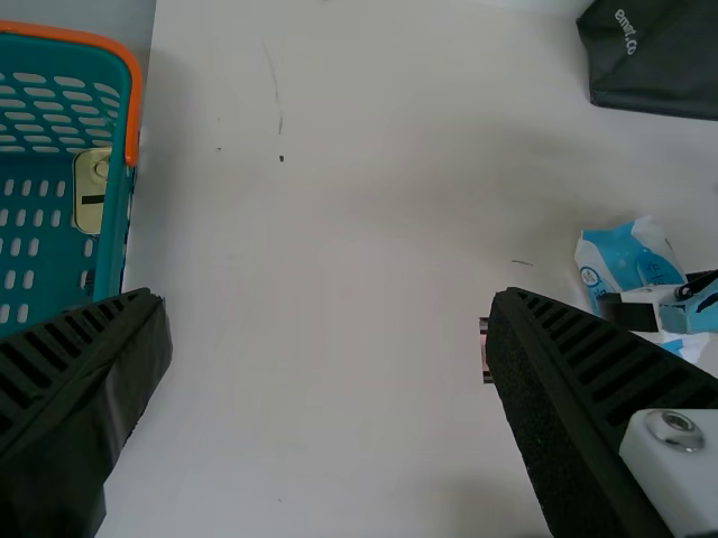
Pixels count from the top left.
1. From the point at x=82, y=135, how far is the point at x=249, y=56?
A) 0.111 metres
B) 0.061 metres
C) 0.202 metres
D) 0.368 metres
C
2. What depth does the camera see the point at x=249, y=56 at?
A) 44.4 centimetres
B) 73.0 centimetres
A
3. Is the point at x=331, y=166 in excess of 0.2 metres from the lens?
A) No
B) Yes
B
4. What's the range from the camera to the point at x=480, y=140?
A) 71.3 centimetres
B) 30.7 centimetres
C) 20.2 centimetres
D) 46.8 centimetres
D
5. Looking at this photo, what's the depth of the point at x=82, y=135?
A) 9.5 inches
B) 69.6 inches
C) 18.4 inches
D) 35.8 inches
C
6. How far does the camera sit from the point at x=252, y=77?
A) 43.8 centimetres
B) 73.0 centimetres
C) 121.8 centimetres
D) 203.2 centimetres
A
